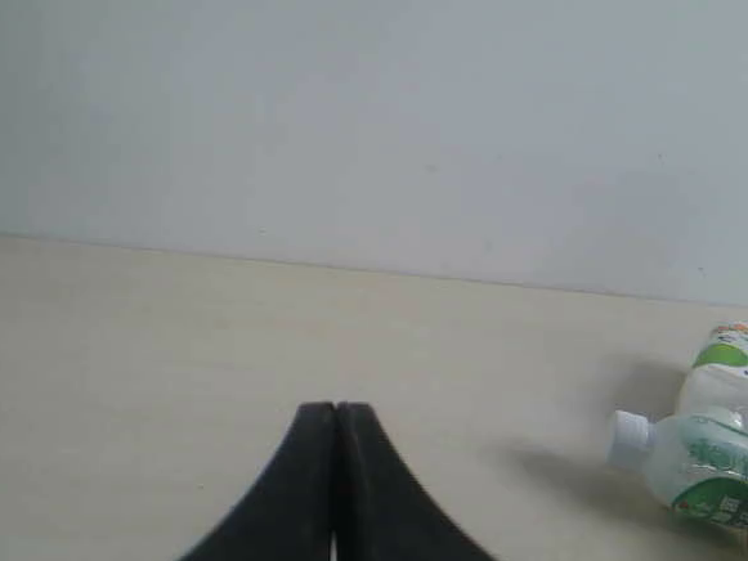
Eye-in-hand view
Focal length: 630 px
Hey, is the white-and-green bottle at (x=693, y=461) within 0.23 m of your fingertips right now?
no
